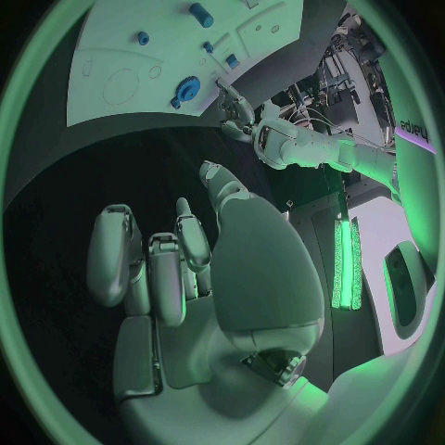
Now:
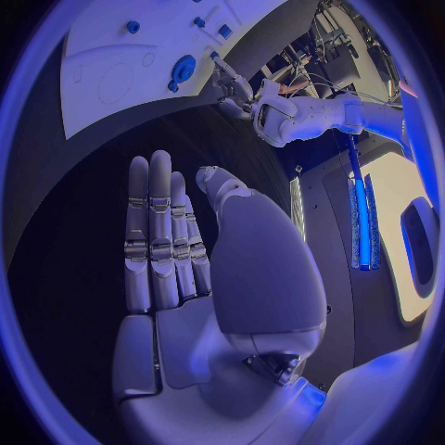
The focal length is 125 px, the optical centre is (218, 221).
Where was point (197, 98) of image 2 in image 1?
[198, 119]
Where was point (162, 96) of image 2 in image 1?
[164, 110]
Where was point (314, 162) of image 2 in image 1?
[305, 199]
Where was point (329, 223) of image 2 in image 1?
[314, 260]
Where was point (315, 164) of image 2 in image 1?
[306, 201]
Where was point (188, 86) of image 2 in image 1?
[190, 106]
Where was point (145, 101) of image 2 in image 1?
[147, 110]
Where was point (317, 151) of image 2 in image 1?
[309, 189]
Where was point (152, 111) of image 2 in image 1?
[153, 122]
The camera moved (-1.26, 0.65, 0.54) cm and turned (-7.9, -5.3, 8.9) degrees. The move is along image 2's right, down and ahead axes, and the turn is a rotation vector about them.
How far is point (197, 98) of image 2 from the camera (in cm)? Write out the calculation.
Same point in image 1: (198, 119)
Lens distortion: too large to triangulate
Depth by eye ~ 38.6 cm
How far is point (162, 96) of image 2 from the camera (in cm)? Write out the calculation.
Same point in image 1: (164, 110)
Lens distortion: too large to triangulate
Depth by eye ~ 22.8 cm
